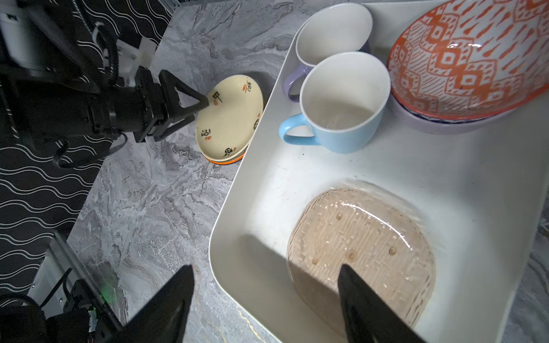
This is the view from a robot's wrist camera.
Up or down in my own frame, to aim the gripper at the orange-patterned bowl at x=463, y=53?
Move up.

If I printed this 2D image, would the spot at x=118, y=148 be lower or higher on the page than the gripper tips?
In the 2D image, the spot at x=118, y=148 appears higher than the gripper tips.

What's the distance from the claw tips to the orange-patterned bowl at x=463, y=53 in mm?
Roughly 290mm.

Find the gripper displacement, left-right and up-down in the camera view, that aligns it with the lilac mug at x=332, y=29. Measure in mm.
Roughly 92mm to the right and 123mm up.

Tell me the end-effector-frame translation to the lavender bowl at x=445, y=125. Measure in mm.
172mm to the right, 39mm up and 114mm forward.

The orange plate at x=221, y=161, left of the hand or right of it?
The orange plate at x=221, y=161? left.

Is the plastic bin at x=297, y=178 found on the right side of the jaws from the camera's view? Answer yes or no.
Yes

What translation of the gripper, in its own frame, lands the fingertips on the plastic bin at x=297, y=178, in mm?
Measured from the fingertips in the tool frame, the plastic bin at x=297, y=178 lies 53mm to the right, 60mm down and 193mm forward.

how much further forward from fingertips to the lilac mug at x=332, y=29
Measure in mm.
That'd be 236mm.

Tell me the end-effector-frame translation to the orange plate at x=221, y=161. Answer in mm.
The gripper should go 71mm to the left, 55mm down and 239mm forward.

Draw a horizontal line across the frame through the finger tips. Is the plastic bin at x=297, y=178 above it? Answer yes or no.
Yes.

